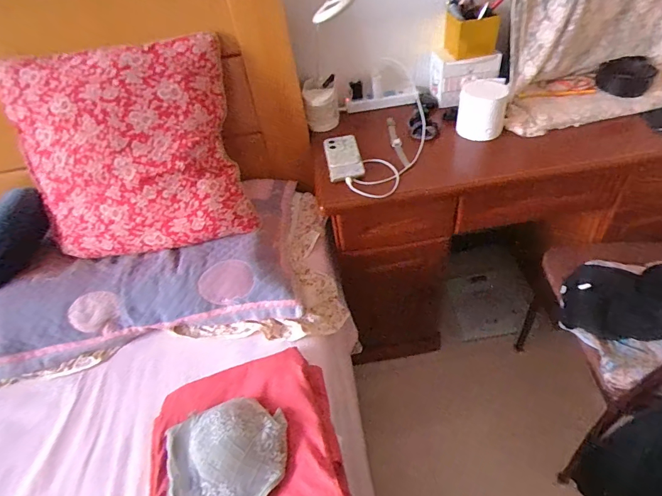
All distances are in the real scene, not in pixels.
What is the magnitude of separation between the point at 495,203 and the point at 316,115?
535 mm

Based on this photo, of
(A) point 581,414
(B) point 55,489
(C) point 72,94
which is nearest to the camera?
(B) point 55,489

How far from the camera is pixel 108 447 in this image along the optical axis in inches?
28.23

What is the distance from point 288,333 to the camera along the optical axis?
80.8 centimetres

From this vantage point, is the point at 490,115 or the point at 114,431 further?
the point at 490,115

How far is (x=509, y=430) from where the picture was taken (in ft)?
3.847

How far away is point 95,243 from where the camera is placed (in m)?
0.910

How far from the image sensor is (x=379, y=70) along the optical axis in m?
1.016

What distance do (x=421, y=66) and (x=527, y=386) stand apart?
1.007 meters

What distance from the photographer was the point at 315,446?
596 mm

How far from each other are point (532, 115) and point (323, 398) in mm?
801

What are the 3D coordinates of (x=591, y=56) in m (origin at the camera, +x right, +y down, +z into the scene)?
(0.680, -0.500, 0.944)

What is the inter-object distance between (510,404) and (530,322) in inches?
10.37

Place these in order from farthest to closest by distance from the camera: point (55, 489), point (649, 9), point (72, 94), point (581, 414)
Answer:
point (581, 414) → point (649, 9) → point (72, 94) → point (55, 489)

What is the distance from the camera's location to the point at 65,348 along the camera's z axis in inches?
35.07

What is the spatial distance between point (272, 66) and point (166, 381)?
737 millimetres

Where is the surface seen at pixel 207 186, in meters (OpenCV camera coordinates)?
(-0.266, -0.135, 0.853)

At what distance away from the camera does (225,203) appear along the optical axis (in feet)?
2.773

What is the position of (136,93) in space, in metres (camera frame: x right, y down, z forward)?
(-0.388, -0.312, 0.785)

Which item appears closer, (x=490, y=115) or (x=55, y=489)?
(x=55, y=489)

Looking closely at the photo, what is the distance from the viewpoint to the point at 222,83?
0.855m

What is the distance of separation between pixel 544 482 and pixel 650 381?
595 millimetres
